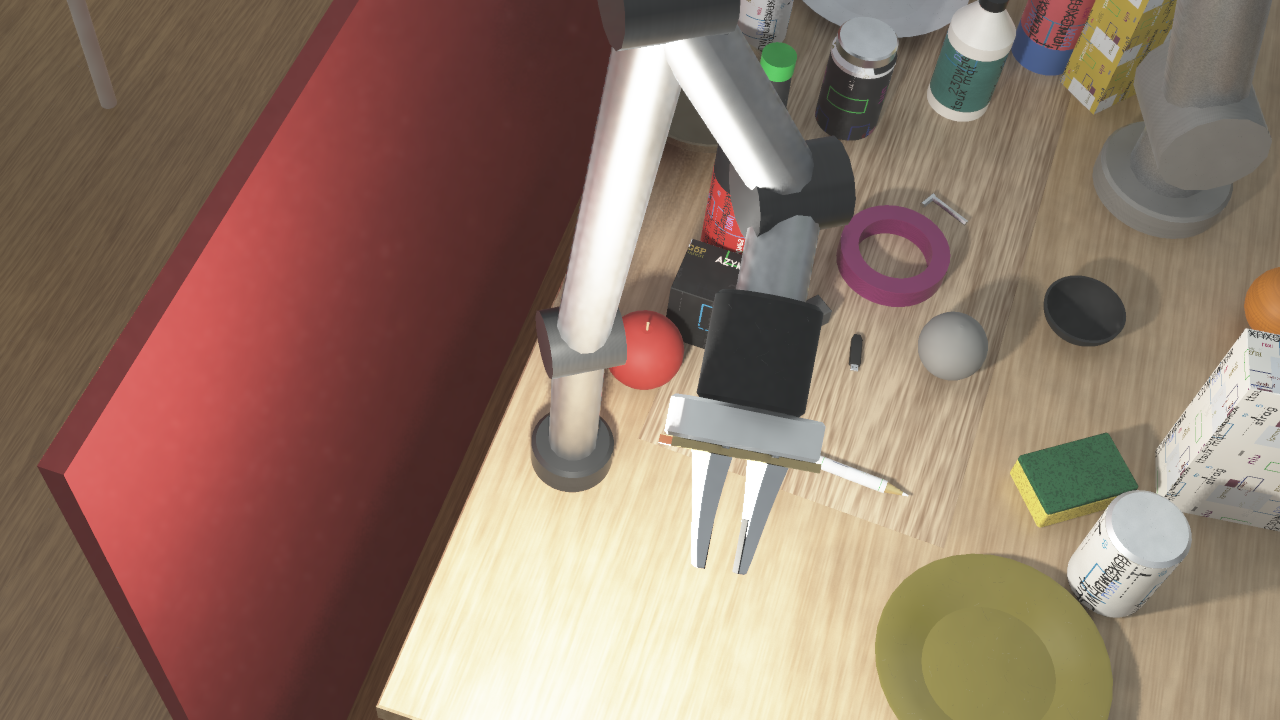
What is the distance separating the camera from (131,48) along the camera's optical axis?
269.4 centimetres

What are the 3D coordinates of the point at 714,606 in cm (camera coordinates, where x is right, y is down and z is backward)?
(6.5, 21.6, -130.0)

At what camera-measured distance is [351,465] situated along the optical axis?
168.4 cm

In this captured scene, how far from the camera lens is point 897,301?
1.487 m

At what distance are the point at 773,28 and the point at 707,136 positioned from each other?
158 mm

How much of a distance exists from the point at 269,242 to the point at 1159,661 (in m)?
0.852

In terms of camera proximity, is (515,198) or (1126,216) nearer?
(1126,216)

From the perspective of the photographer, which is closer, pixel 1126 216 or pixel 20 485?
pixel 1126 216

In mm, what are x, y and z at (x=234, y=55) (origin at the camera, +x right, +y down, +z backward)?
(-741, -557, -2705)

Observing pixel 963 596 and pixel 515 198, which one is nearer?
pixel 963 596

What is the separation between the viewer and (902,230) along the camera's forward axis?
1538mm

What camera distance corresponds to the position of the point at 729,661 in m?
1.273

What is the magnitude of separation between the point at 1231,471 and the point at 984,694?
0.990ft

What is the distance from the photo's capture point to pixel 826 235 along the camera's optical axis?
60.58 inches

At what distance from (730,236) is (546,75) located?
2.396 ft

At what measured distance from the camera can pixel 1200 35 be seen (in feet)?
4.510

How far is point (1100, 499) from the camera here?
1355 mm

